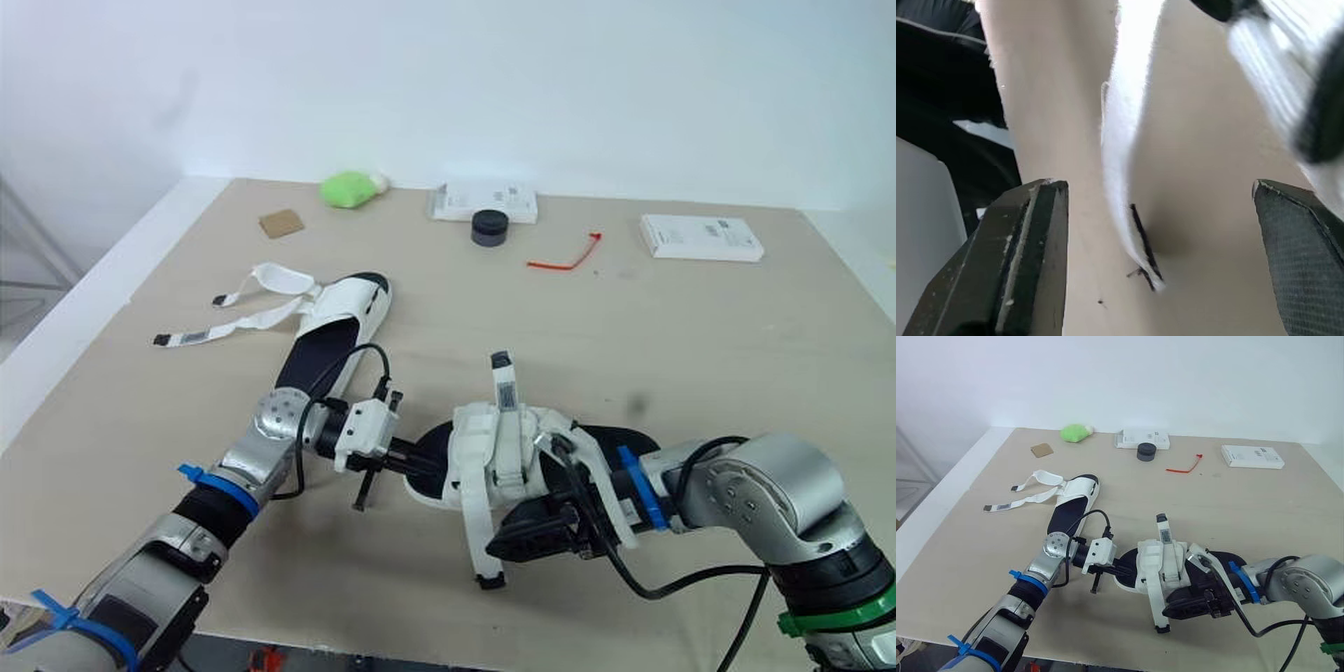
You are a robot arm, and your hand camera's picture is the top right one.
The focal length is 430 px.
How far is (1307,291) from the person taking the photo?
0.074 metres

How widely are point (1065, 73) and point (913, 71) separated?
29.32 inches

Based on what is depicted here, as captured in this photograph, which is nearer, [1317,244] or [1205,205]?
[1317,244]

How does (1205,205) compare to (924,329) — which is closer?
(924,329)

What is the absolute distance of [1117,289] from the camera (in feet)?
0.414

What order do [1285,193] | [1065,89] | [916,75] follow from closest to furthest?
[1285,193]
[1065,89]
[916,75]

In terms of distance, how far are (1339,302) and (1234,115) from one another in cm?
5.4

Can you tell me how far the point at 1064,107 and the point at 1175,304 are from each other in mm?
88

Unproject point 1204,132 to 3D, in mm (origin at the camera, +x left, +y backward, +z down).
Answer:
(-22, -112, -9)

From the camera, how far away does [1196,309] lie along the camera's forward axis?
4.10 inches

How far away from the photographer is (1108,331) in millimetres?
127

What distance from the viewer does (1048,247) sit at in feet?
0.232

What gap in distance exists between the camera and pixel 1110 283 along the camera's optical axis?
5.06 inches

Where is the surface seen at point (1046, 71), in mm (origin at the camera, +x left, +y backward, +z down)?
(31, -179, -41)

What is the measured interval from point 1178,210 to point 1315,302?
0.048 metres

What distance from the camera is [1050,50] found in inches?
7.03

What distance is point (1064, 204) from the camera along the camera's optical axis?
0.320 feet

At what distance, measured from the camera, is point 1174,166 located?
11.7 cm

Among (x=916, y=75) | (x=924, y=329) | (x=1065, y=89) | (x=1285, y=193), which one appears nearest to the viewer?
(x=924, y=329)

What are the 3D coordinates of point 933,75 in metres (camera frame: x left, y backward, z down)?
(0.363, -0.812, -0.181)

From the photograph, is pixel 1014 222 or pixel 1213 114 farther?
pixel 1213 114

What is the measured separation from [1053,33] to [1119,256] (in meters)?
0.103

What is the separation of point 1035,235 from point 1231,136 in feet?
0.190
